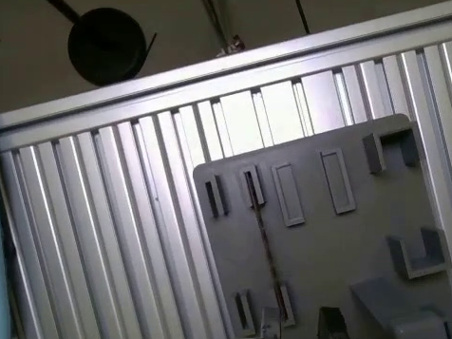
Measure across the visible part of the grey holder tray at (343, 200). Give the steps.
Real span ~ 19.8 cm
Edge pixels: (220, 281), (436, 228)
Apparent span = sqrt((436 - 220)**2 + (281 - 228)**2) = 222 px
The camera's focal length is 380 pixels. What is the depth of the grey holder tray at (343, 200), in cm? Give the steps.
Depth = focal length * real span / apparent span = 380 * 19.8 / 222 = 33.9 cm
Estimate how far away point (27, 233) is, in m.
0.357
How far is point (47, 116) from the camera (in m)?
0.354
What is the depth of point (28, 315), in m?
0.359
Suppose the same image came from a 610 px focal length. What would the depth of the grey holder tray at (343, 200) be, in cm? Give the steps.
Depth = focal length * real span / apparent span = 610 * 19.8 / 222 = 54.4 cm
